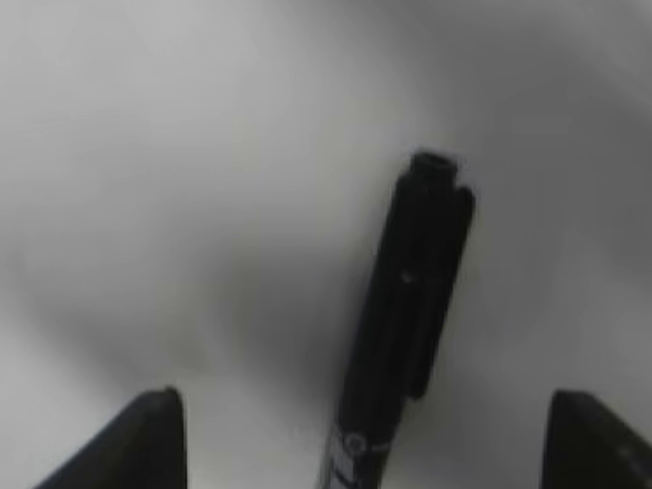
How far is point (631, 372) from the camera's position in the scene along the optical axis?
0.493 feet

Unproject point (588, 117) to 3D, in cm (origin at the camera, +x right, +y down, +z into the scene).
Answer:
(4.1, -2.0, 13.5)

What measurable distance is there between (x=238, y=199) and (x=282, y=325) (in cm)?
2.4

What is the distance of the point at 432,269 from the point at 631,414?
4.9cm

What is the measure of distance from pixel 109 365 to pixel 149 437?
52 millimetres

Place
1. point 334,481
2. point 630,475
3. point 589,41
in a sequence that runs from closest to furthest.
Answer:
1. point 630,475
2. point 589,41
3. point 334,481

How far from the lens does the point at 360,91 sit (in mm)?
134

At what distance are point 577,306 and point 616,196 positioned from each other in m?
0.02

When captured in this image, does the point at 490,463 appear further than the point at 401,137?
Yes

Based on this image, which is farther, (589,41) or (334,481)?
(334,481)

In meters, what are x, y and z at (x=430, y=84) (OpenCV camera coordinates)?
(0.016, -0.025, 0.133)

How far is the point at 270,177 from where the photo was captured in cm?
13.9

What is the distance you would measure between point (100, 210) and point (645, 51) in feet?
0.29

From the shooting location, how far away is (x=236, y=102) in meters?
0.14

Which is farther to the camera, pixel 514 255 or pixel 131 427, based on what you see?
pixel 514 255

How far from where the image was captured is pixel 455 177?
137 mm

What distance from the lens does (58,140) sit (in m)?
0.14

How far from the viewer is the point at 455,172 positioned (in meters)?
0.14

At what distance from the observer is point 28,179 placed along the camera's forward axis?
0.459 feet

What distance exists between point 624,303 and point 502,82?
44 millimetres

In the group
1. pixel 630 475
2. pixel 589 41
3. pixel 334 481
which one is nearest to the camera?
pixel 630 475

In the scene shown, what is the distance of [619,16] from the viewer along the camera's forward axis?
12.9 cm

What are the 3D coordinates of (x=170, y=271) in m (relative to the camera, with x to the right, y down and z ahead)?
(-0.026, 0.005, 0.145)
